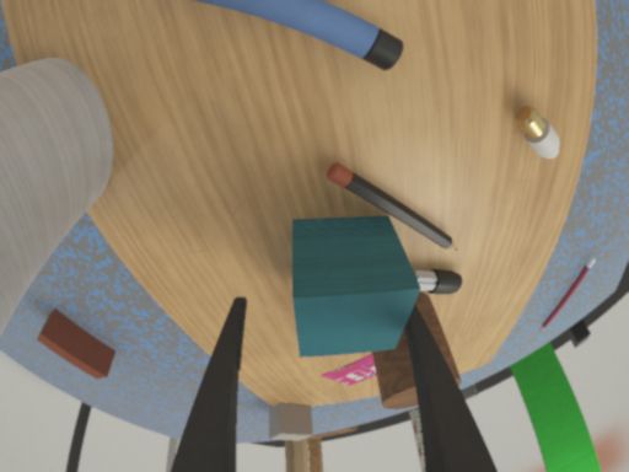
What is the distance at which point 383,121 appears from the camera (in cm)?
10.9

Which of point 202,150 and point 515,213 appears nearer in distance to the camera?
point 202,150

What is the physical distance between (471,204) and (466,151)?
0.113ft

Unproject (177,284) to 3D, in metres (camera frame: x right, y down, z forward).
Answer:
(-0.091, 0.032, 0.166)

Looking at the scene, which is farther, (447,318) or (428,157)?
(447,318)

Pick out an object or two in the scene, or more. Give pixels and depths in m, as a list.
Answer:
- plug [439, 282]: 0.160 m
- block [350, 285]: 0.104 m
- card [354, 371]: 0.264 m
- pencil [388, 204]: 0.127 m

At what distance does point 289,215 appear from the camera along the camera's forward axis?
0.138m

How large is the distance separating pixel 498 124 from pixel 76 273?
0.294 meters

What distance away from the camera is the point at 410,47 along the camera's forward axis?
8.9 centimetres

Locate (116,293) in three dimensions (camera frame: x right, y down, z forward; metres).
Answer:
(-0.153, 0.044, 0.171)

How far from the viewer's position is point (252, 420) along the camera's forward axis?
399 mm

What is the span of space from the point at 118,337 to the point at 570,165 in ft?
1.331

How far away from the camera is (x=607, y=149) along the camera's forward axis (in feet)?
0.369

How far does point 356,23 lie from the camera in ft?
0.239

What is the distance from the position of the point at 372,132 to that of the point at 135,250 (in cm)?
15.0

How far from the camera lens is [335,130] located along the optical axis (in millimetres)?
112

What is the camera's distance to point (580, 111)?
0.098 meters

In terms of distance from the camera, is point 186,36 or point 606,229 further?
point 606,229
